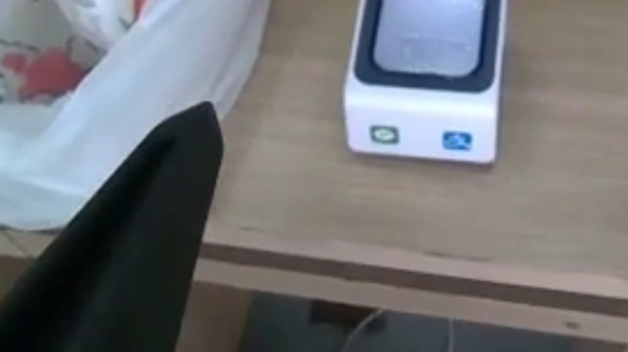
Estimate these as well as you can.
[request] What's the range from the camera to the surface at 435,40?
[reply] The range from the camera to the surface at 435,40 is 46.1 cm.
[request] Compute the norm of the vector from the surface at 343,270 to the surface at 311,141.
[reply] Straight-line distance, the surface at 343,270 to the surface at 311,141: 9.9 cm.
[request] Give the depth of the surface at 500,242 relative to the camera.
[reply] From the lens, the surface at 500,242 is about 44.9 cm away.
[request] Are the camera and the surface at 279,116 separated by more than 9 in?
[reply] yes
